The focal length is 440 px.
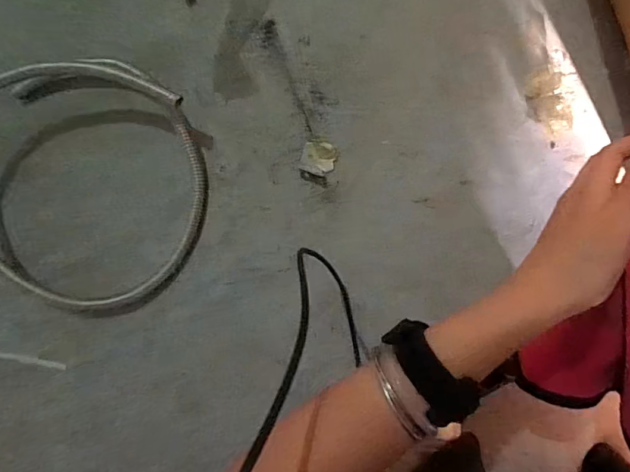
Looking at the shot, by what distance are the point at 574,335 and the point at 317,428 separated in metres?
0.208

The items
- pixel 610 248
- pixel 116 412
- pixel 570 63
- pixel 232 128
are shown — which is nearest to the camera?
pixel 610 248

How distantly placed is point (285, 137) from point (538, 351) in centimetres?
35.1

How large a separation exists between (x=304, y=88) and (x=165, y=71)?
179mm

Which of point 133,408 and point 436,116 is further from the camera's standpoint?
point 133,408

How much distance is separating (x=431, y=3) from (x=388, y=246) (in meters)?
0.287

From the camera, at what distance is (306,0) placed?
504 mm

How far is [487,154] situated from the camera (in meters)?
0.461

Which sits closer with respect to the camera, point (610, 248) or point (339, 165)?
point (610, 248)

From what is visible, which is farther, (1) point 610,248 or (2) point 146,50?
(2) point 146,50

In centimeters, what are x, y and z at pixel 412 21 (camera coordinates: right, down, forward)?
(11.4, -25.2, 47.8)

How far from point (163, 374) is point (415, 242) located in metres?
0.337

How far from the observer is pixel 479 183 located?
464 mm

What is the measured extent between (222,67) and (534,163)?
0.387 meters

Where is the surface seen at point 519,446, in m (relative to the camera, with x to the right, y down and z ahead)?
(0.231, 0.235, 0.491)

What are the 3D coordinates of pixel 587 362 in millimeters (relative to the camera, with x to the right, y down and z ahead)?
(213, 99, 327)

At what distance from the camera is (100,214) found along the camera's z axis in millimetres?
600

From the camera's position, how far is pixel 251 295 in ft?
1.784

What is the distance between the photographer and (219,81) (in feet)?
1.786

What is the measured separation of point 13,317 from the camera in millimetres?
643

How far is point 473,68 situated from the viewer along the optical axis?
46.2 centimetres

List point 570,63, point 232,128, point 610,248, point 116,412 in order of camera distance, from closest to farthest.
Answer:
point 610,248 → point 570,63 → point 232,128 → point 116,412

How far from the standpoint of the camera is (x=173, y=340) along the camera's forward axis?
0.567m
